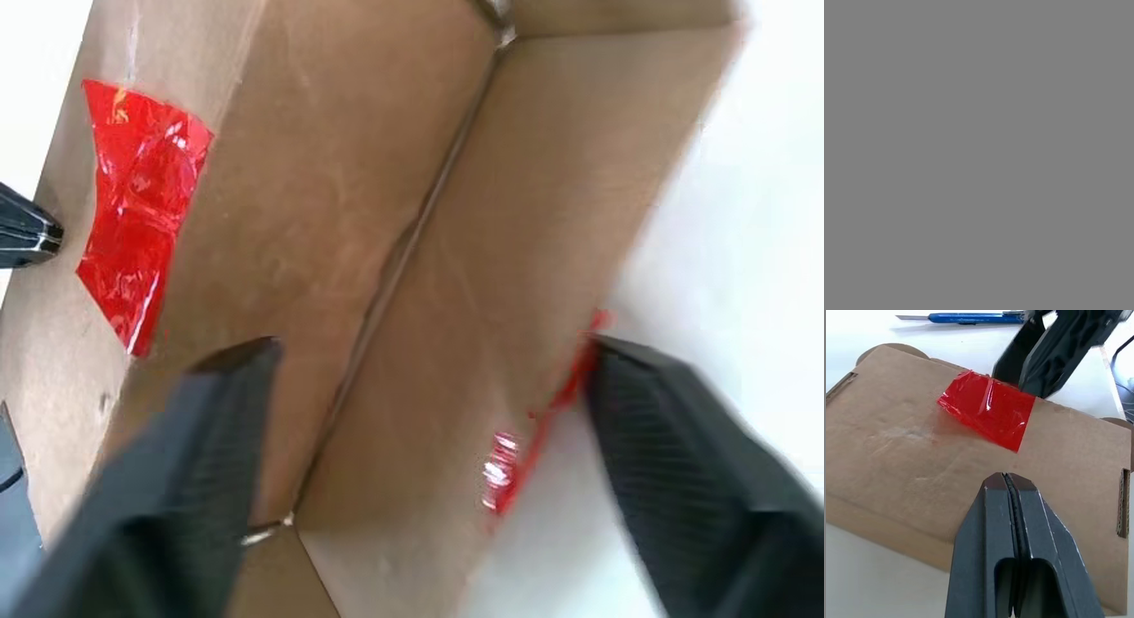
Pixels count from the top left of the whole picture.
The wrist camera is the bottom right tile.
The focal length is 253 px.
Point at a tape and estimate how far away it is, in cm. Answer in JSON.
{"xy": [989, 410], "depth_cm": 11.8}
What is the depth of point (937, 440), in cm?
12.0
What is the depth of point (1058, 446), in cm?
12.6
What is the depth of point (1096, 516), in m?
0.108
